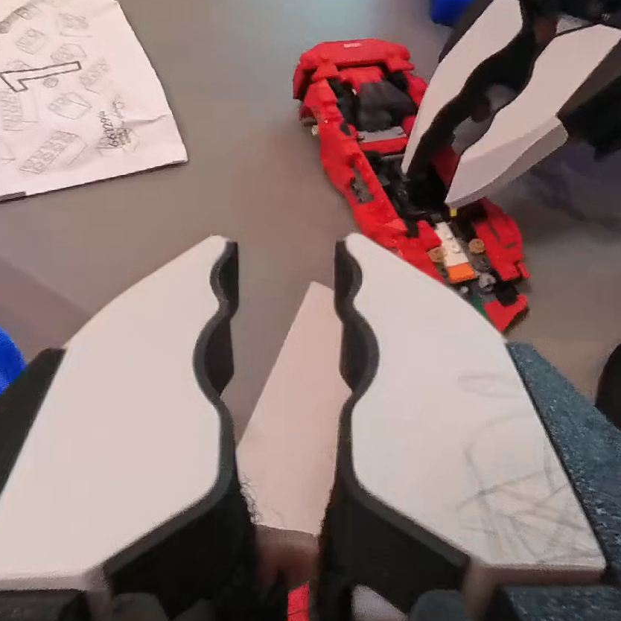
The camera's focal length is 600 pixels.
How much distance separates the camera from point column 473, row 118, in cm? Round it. It's roughly 30 centimetres from the lens.
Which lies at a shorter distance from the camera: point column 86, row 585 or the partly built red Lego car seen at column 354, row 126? I'd say point column 86, row 585.
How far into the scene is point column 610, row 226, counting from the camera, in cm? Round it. Approximately 34 centimetres.
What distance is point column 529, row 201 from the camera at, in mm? Depth: 337 millimetres.
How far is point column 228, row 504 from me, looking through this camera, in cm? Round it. Somewhere near 7 centimetres.
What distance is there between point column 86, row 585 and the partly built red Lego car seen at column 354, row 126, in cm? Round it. Roughly 27 centimetres.
